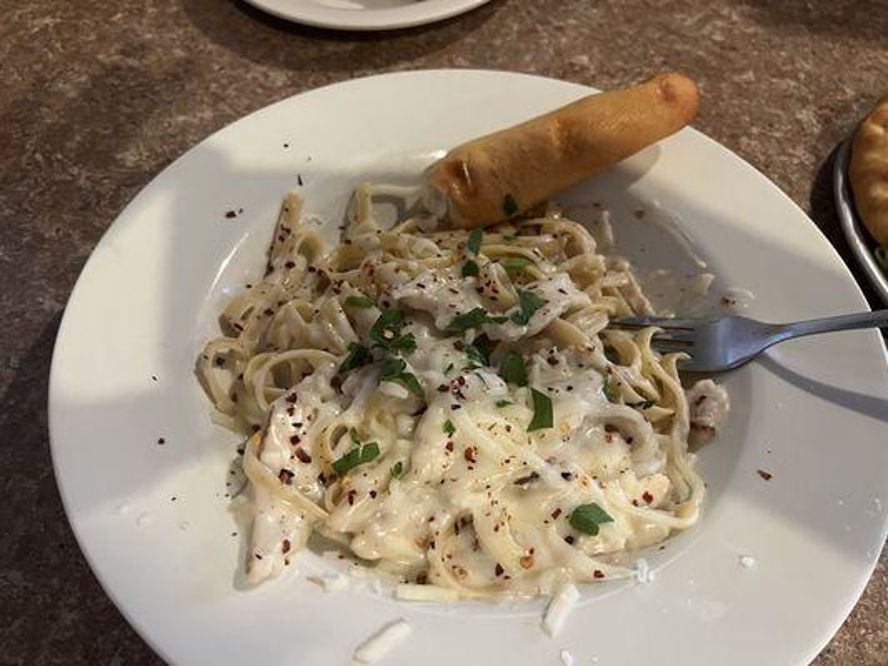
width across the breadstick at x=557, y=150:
2.7 centimetres
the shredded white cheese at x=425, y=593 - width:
0.5 centimetres
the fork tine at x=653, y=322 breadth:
0.3 centimetres
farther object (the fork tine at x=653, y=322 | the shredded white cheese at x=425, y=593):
the fork tine
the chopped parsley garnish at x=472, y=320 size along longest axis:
2.0 centimetres
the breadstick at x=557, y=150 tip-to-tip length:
10.7 centimetres
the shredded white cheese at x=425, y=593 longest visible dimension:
1.9 centimetres
